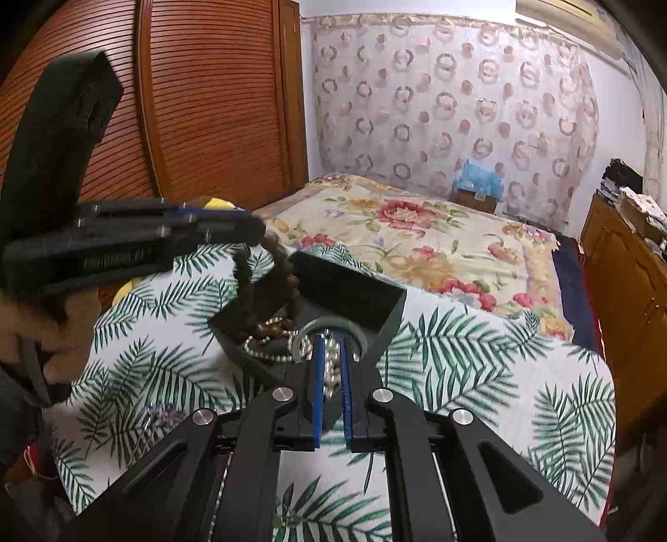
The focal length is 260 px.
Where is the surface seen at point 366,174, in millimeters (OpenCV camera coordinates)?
(293, -919, 2070)

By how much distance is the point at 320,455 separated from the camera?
0.544ft

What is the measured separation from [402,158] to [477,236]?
1179 mm

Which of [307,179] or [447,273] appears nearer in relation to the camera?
[447,273]

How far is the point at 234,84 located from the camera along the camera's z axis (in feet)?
2.590

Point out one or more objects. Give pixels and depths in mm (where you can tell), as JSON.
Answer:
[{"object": "white pearl strand", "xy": [332, 367]}, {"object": "glass bangle", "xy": [329, 325]}, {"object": "palm-leaf cloth", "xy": [480, 375], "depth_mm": 205}, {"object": "bracelet", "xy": [271, 300]}, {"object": "box", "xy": [346, 288], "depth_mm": 257}]

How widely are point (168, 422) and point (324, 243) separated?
2.593 ft

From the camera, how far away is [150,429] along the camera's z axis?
0.556ft

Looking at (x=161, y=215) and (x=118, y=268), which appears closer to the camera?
(x=118, y=268)

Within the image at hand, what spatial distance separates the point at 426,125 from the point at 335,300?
1.905 m

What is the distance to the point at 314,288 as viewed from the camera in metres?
0.284

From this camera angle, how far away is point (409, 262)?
811 mm

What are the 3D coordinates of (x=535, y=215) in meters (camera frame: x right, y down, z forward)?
(1.551, -0.502, 1.453)

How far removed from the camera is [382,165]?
1.955 metres

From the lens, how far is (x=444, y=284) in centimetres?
71.8

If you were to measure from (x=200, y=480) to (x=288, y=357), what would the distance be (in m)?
0.189

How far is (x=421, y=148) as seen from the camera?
1.713 meters

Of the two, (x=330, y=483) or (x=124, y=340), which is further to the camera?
(x=124, y=340)
